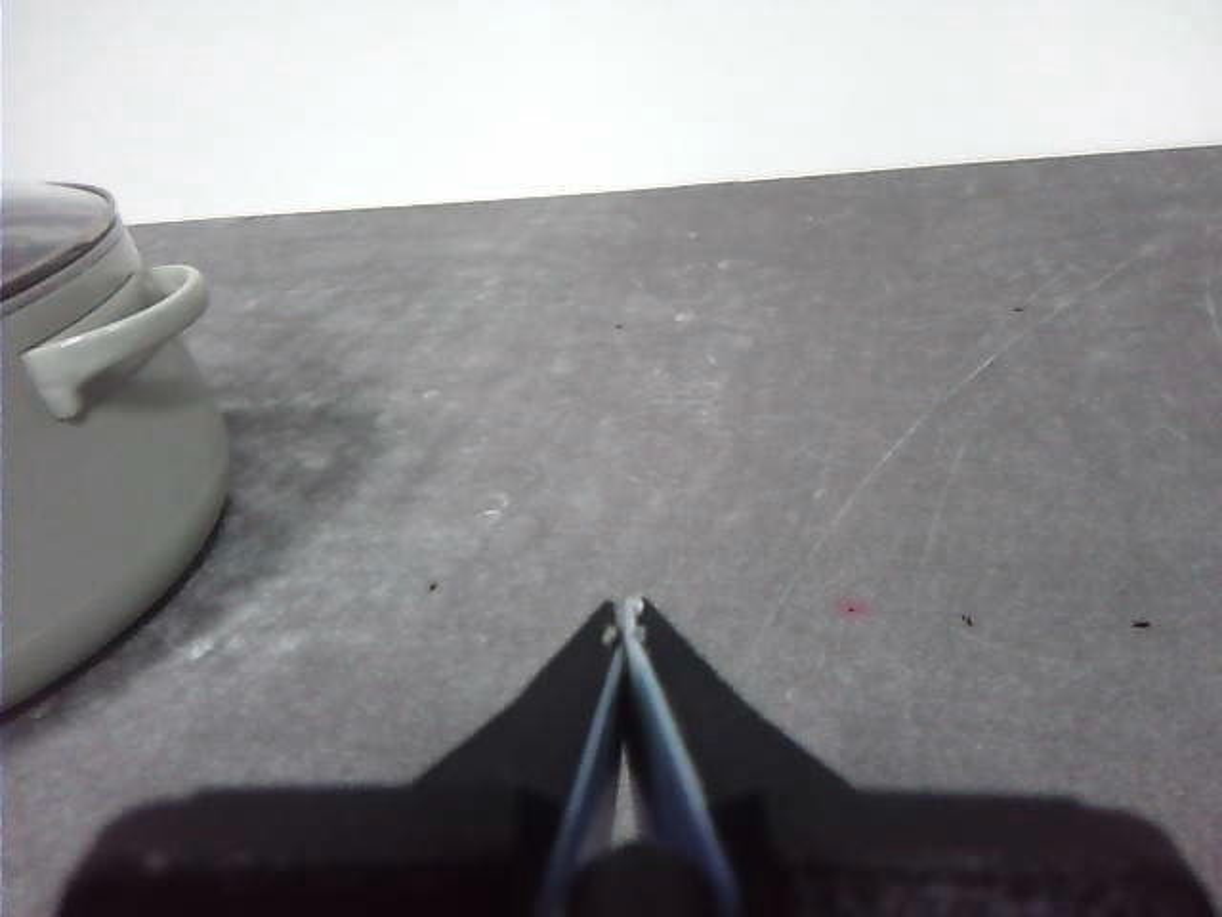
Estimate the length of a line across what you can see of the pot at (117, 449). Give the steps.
Actual size ~ 16.6 cm
Opposite edges: (113, 203), (113, 635)
Size in pixels = 635 - 203 = 432 px
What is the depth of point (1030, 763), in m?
0.240
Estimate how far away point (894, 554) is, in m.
0.318
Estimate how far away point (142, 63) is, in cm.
80.4
